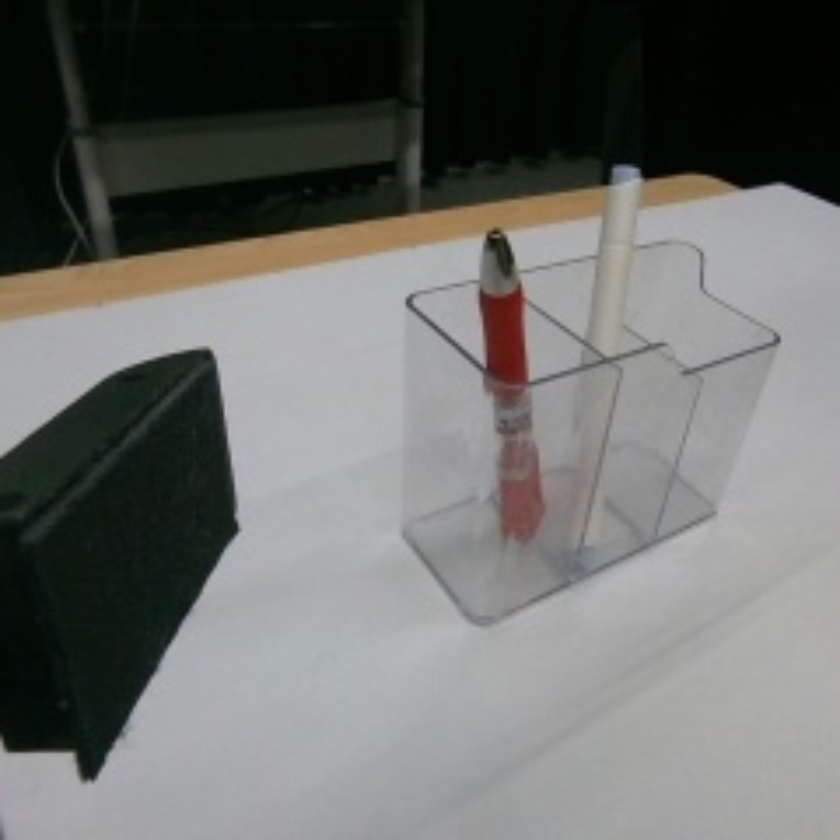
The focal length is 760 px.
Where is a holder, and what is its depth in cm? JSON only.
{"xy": [642, 411], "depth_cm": 25.1}
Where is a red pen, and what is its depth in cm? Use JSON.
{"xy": [519, 481], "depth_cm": 23.6}
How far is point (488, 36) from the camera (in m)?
2.433
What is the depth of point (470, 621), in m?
0.273
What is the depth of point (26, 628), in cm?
6.4
